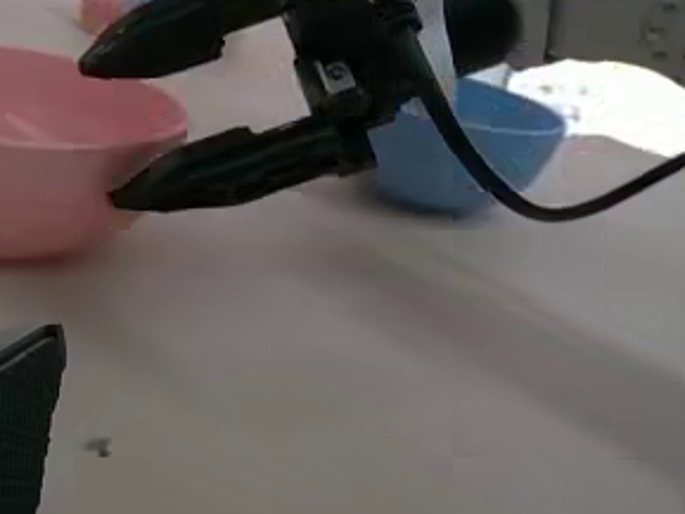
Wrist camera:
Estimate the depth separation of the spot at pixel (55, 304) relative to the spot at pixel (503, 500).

49 mm

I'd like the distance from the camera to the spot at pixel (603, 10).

316 mm

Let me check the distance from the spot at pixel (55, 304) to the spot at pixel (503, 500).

156 mm

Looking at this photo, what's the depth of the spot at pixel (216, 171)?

303 mm

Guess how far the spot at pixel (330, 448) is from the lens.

263 mm

